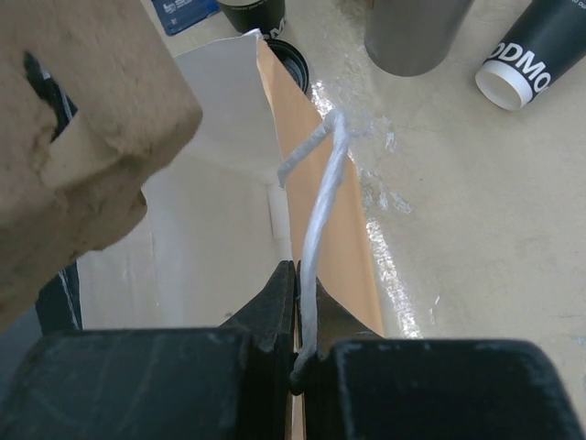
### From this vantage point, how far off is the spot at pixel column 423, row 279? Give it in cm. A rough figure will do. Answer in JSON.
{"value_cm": 41}

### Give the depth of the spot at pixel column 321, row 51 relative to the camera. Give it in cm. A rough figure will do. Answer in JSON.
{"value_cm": 45}

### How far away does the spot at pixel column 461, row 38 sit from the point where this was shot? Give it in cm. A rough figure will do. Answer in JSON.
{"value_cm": 43}

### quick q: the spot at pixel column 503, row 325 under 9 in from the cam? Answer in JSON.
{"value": false}

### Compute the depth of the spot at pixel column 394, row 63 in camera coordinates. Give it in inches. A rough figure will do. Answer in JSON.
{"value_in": 16}

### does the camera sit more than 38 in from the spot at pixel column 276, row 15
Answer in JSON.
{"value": false}

